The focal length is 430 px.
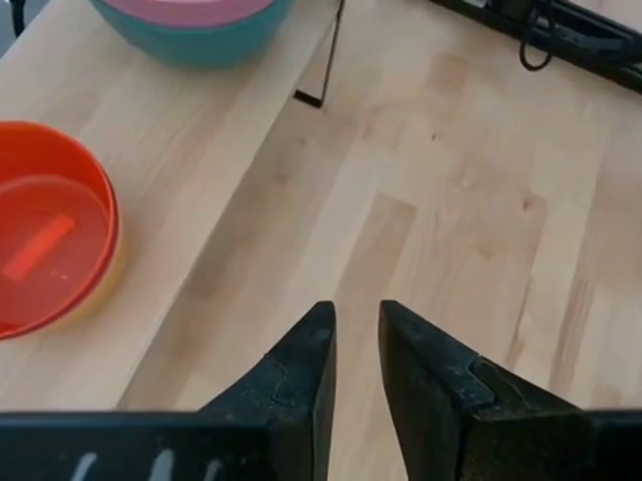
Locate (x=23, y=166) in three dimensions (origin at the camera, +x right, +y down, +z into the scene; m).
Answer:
(-0.181, -0.045, 0.261)

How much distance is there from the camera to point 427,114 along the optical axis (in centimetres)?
51.7

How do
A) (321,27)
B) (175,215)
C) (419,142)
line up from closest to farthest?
1. (175,215)
2. (321,27)
3. (419,142)

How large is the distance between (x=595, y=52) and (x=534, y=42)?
2.94 inches

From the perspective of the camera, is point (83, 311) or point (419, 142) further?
point (419, 142)

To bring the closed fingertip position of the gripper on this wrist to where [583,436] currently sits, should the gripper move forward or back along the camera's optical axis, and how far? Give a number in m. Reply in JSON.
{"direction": "back", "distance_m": 0.073}

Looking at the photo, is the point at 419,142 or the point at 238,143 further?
the point at 419,142

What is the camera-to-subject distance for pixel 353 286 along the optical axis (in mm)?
443

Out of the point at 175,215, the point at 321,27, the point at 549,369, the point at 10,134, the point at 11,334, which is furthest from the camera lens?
the point at 549,369

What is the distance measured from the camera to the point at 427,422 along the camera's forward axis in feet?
0.237

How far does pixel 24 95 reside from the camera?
30.2cm

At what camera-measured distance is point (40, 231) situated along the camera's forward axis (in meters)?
0.262

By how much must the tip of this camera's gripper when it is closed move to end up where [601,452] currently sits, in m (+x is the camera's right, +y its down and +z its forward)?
(0.014, -0.002, -0.074)

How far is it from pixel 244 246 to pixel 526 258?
0.306 m

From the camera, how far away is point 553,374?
1.439 ft

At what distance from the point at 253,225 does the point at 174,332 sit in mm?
130

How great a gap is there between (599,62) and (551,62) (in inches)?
2.19

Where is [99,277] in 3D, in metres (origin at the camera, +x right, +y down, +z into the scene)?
(-0.116, 0.019, 0.226)

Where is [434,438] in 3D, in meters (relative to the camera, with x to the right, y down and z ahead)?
(0.018, 0.032, 0.069)

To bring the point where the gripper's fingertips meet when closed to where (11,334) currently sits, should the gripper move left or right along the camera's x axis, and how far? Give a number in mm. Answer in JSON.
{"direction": "left", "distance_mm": 156}

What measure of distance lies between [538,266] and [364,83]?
0.290 metres

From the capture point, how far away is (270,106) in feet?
1.057

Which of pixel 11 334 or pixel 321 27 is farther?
pixel 321 27

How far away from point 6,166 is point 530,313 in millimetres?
472

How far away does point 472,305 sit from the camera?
1.482 ft

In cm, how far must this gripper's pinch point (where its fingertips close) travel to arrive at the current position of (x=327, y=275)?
33.4

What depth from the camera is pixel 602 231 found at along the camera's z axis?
0.497 meters
